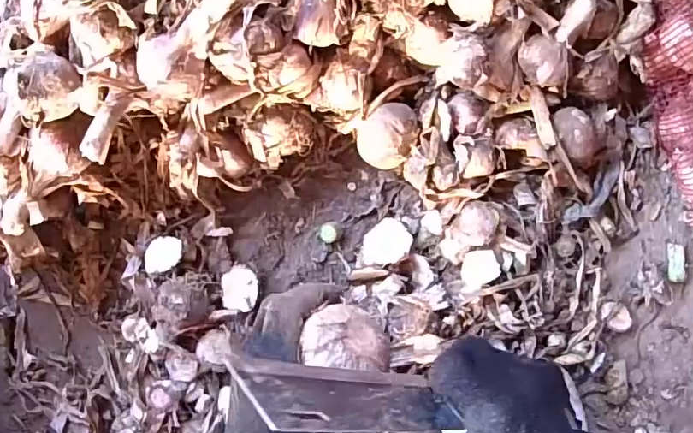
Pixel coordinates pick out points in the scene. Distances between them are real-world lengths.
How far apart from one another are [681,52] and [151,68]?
434 mm

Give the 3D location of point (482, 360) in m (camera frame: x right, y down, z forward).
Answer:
(0.074, 0.077, 0.270)

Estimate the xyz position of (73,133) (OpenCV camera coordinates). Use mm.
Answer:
(-230, -74, 401)

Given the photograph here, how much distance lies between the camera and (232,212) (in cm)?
50.4

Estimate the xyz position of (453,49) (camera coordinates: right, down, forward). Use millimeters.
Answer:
(85, -133, 398)

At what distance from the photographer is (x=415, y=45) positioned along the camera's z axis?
1.466 ft

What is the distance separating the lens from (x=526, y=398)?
246 mm

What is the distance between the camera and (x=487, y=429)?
240 millimetres

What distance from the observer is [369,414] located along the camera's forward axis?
0.235 meters

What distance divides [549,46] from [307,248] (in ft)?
0.936

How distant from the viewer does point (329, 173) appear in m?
0.491

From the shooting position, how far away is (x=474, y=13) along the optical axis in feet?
1.319

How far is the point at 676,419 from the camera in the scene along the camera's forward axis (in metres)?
0.456

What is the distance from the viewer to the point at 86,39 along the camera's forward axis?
34.5cm
